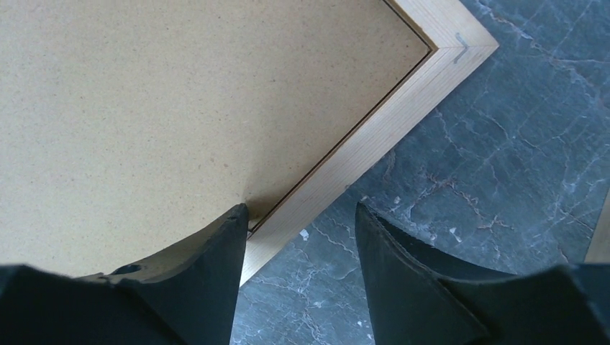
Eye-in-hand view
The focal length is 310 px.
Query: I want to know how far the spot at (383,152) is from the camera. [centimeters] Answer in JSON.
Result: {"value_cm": 14.0}
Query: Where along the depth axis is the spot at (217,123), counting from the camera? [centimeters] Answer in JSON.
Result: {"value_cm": 14.7}
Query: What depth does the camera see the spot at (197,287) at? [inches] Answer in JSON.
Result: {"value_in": 3.1}
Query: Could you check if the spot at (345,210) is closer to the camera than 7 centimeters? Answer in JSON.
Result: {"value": false}
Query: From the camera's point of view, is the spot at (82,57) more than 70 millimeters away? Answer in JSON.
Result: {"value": true}
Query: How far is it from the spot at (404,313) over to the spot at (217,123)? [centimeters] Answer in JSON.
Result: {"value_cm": 11.2}
